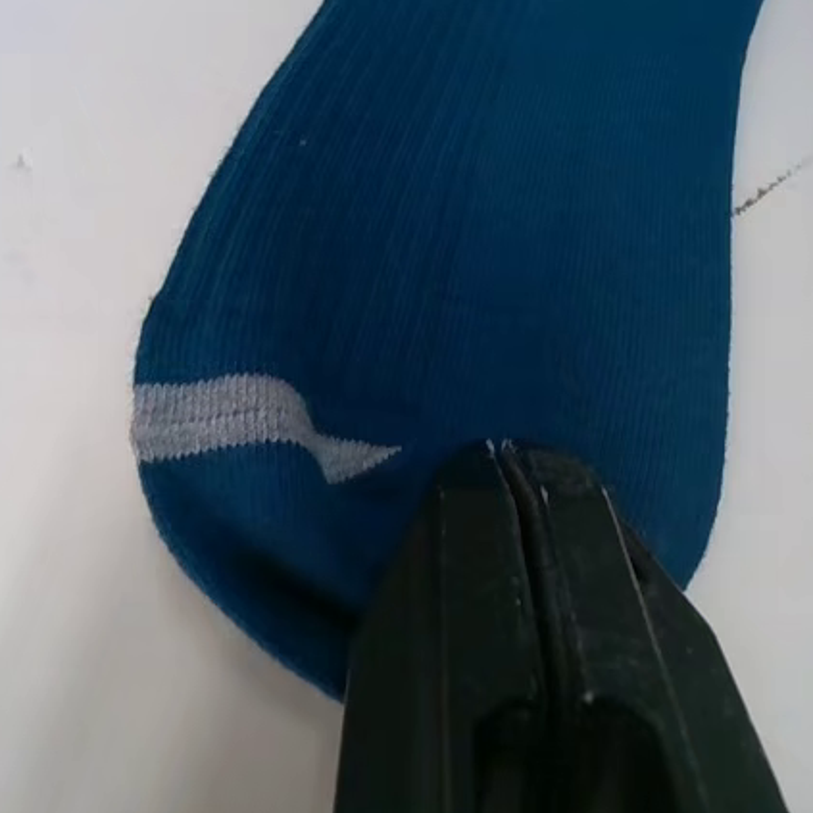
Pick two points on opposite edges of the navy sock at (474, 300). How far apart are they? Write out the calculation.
Physical span ≈ 8.1 cm
Opposite edges: (173, 261), (727, 333)
Apparent span = √((727 - 173)² + (333 - 261)²) = 559 px
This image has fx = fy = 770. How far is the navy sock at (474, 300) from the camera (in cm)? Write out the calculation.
Depth = focal length · physical span / apparent span = 770 · 8.1 / 559 = 11.2 cm
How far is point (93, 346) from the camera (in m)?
0.109
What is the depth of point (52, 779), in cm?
8.8
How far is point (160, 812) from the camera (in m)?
0.086
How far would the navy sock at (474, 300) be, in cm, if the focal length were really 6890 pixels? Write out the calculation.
Depth = focal length · physical span / apparent span = 6890 · 8.1 / 559 = 99.8 cm
